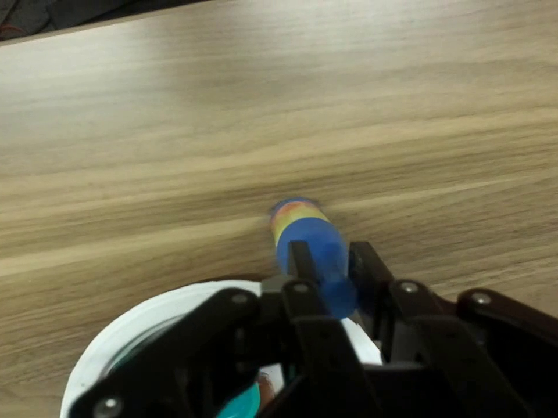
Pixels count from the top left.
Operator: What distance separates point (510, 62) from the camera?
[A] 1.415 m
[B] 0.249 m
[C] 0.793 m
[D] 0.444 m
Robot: [B] 0.249 m
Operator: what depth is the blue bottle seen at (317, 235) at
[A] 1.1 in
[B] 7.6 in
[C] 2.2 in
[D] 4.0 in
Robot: [B] 7.6 in
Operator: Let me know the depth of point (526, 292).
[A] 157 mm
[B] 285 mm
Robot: [B] 285 mm
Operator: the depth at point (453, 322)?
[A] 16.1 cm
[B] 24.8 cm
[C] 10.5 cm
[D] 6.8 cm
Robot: [C] 10.5 cm
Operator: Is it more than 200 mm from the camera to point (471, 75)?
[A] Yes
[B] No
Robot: [A] Yes
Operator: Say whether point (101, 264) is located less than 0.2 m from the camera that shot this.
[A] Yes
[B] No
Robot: [B] No
